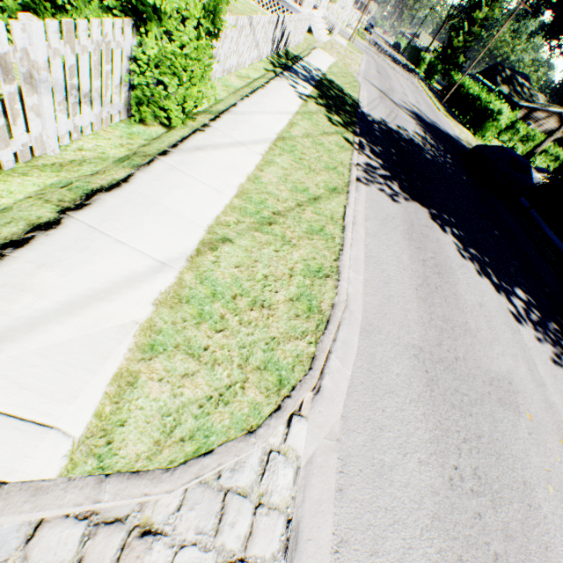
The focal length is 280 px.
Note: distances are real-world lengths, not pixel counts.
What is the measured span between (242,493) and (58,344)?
1.81 metres

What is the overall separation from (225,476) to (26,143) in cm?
377

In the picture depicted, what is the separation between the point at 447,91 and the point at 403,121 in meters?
31.7

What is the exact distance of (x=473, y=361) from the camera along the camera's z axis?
15.1ft

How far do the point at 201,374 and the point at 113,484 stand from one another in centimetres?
91

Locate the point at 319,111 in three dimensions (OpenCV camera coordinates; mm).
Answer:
(1221, -5433, 8984)

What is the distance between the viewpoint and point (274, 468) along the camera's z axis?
2365 mm

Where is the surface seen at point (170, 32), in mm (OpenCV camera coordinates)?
(-1706, -3824, 4316)

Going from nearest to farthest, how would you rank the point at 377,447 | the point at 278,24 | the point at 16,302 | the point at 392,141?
the point at 16,302
the point at 377,447
the point at 278,24
the point at 392,141

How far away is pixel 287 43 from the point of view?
12289 millimetres

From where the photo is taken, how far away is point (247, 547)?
1978mm

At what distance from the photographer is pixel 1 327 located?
2057 millimetres

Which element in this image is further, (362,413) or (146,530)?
(362,413)

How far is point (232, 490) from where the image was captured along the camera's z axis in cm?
213

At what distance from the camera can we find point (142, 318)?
2.55 meters

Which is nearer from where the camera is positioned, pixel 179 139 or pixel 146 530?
pixel 146 530

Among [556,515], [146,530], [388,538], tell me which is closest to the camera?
[146,530]

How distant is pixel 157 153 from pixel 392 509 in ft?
16.6

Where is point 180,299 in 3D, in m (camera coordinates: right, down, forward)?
(-1.01, 0.18, 2.83)

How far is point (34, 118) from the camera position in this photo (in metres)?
2.88

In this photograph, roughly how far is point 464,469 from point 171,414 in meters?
3.31

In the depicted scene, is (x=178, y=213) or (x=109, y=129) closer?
(x=178, y=213)

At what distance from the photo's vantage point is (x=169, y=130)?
15.4 feet
